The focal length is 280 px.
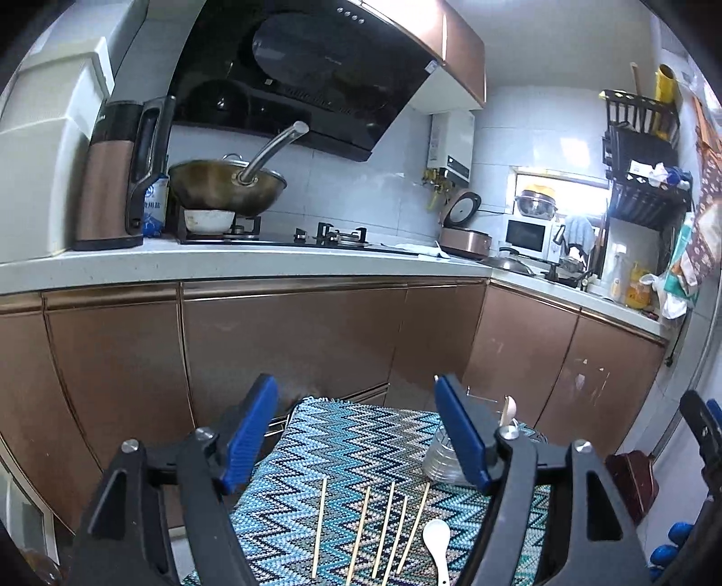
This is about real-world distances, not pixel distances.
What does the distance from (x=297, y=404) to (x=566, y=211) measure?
1.77 m

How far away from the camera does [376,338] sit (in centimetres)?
72.7

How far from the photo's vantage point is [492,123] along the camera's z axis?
1.46 meters

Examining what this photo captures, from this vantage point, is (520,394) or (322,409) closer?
(322,409)

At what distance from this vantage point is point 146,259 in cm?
31.8

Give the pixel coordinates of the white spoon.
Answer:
[438, 537]

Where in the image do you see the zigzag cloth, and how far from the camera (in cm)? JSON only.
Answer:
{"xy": [343, 446], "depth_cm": 48.4}

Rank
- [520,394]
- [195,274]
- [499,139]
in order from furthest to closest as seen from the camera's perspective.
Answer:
[499,139] → [520,394] → [195,274]

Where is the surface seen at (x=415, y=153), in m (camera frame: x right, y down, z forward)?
(0.332, -0.861, 1.393)

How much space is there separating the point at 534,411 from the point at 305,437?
3.402ft

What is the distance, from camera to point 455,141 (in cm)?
138.4

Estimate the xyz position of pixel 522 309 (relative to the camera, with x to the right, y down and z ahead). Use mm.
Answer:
(700, 22, 1029)

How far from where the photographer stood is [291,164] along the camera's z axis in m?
0.98

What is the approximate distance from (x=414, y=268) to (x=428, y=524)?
603 millimetres

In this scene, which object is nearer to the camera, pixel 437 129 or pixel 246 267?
pixel 246 267

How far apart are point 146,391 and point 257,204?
19.40 inches

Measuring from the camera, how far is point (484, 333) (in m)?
1.17

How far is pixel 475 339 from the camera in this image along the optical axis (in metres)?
1.21

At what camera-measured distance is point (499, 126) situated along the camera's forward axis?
1.44 m
